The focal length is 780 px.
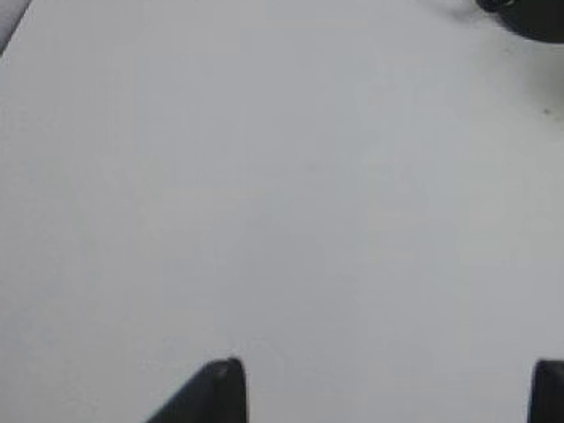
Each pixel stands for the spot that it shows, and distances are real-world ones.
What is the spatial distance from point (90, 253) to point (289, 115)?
0.16 m

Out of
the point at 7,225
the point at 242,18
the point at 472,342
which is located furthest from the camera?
the point at 242,18

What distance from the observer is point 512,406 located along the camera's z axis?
1.240 feet

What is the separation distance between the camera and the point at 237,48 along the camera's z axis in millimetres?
598

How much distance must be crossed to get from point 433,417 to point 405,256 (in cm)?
10.2

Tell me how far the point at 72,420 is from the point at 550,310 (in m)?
0.25

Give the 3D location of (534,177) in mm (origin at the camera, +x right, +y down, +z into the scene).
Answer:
(159, -21, 481)

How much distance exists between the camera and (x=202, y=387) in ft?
0.35

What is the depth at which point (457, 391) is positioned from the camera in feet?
1.27

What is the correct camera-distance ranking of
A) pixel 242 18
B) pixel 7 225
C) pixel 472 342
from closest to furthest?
pixel 472 342 → pixel 7 225 → pixel 242 18

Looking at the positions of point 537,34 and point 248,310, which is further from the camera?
point 537,34

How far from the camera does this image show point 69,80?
585 millimetres

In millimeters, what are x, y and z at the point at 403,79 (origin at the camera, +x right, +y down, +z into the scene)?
(87, -96, 559)

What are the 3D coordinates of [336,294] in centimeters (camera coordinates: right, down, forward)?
(3.0, 4.6, 43.3)

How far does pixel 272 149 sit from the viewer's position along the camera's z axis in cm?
51.8

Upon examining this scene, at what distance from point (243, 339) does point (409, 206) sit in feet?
0.43

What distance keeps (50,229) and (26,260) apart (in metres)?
0.03

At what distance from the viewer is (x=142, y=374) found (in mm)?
411

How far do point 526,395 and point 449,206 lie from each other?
0.431 ft

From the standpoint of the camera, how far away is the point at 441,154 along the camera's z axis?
0.50m

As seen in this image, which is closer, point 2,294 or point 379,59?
point 2,294

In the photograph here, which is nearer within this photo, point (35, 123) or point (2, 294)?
point (2, 294)

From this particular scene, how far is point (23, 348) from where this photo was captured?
16.86 inches
